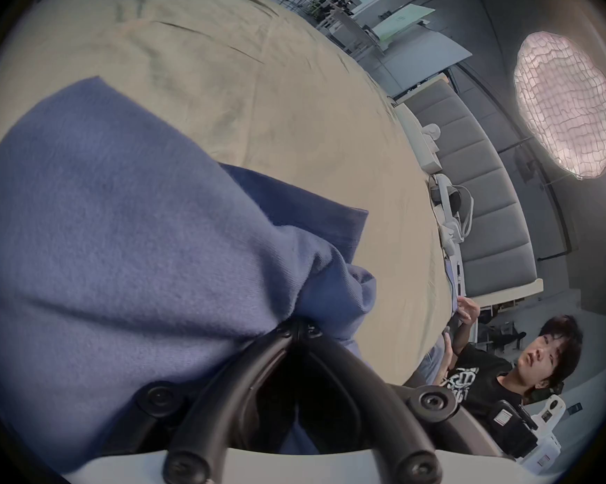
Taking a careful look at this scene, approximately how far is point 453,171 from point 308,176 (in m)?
0.883

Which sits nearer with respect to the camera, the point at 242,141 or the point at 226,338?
the point at 226,338

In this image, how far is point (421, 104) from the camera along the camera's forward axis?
0.789 metres

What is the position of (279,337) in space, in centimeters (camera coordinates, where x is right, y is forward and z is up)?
(-1.1, 8.7, -4.5)

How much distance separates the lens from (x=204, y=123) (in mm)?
103

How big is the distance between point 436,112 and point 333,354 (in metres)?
1.182

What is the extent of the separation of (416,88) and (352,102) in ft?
3.236

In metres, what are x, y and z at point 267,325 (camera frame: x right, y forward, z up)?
(-0.017, 0.090, -0.041)

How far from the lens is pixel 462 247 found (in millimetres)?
640

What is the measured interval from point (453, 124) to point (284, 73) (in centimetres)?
95.5

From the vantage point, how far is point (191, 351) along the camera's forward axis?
0.070m

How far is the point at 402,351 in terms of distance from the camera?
196 mm

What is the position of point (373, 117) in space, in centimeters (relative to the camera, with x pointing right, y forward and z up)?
(16.4, 38.2, 28.8)

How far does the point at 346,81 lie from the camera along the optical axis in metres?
0.358

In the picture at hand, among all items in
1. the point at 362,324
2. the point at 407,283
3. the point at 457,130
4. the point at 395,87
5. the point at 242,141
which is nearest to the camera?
the point at 242,141

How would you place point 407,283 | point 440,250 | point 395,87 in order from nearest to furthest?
point 407,283, point 440,250, point 395,87

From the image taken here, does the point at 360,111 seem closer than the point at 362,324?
No

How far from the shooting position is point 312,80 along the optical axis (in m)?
0.231

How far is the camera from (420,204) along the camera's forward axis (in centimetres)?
42.6

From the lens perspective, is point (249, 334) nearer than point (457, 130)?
Yes

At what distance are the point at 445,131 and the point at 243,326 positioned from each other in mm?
1103

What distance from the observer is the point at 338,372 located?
0.061 metres

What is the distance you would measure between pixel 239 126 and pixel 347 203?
0.392 feet
